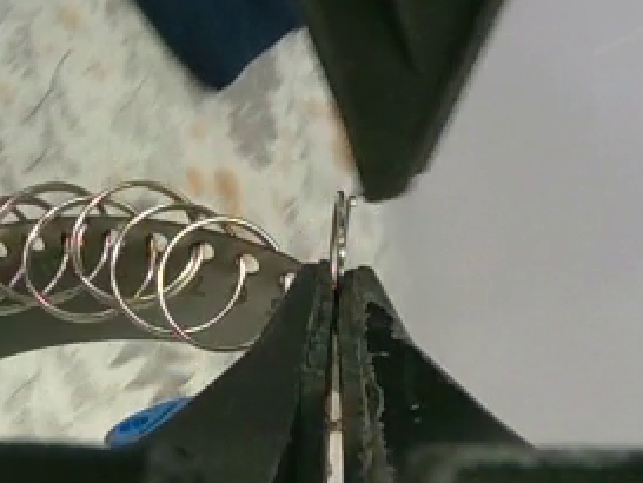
0.5 m: is the spot at pixel x=604, y=250 farther than that from the camera? (yes/no) yes
0.039 m: is the spot at pixel x=302, y=434 farther than that from the camera? (yes/no) yes
0.3 m: is the spot at pixel x=210, y=15 farther than that from the camera? (yes/no) yes
